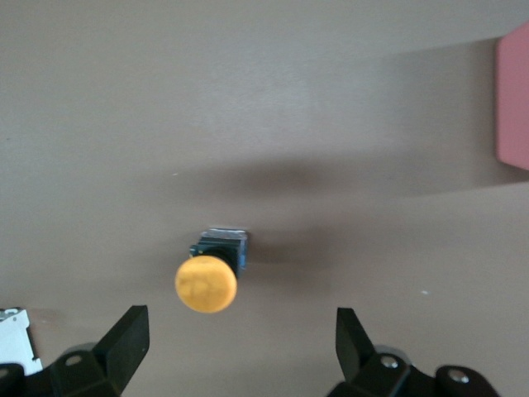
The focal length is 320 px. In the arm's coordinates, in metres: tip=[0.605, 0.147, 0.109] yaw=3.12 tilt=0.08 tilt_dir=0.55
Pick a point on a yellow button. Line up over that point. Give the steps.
Yellow button: pixel (204, 280)
Going straight down, the gripper lands at: (261, 248)
Error right in the image ≈ -0.029 m
Error up in the image ≈ 0.003 m
Image right, in the arm's axes = (cos(yaw), sin(yaw)) = (cos(3.12), sin(3.12)) = (-1.000, 0.022)
Image up, in the arm's axes = (-sin(yaw), cos(yaw)) = (-0.022, -1.000)
Move = error right · image right + error up · image up = -0.029 · (-1.000, 0.022) + 0.003 · (-0.022, -1.000) = (0.029, -0.004) m
Goal = tip + move = (0.605, 0.147) + (0.029, -0.004) = (0.634, 0.143) m
Distance to move = √(0.029² + (-0.004)²) = 0.029 m
Lined up before the move (within 0.02 m)? 0.029 ≥ 0.02, so no
